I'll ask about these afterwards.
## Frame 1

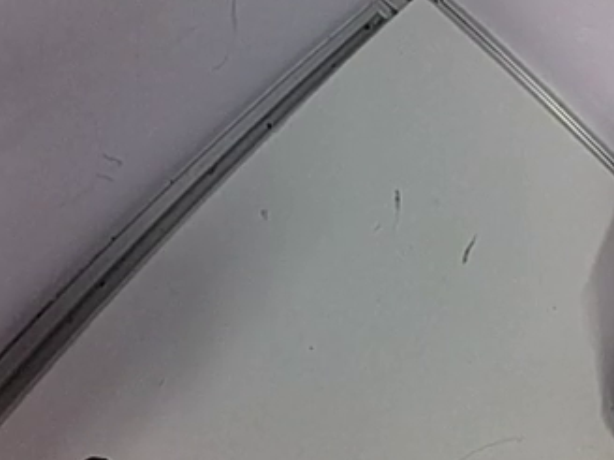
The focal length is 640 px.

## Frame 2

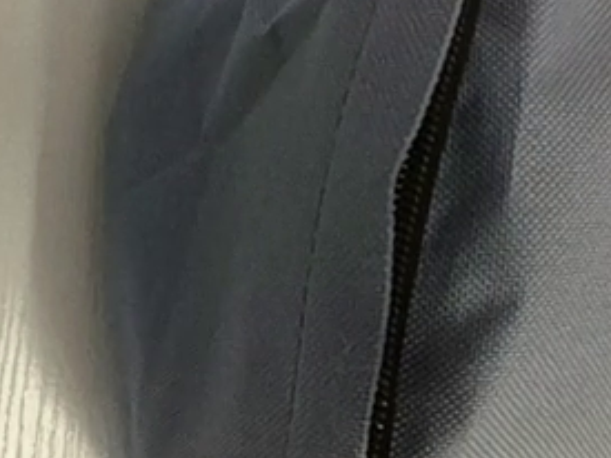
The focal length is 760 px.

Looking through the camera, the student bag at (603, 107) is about 4.9 inches away.
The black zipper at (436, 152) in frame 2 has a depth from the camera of 4.5 inches.
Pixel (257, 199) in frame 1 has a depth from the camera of 15.3 inches.
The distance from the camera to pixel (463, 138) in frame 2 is 4.6 inches.
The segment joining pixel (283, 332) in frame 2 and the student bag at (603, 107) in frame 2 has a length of 2.6 inches.
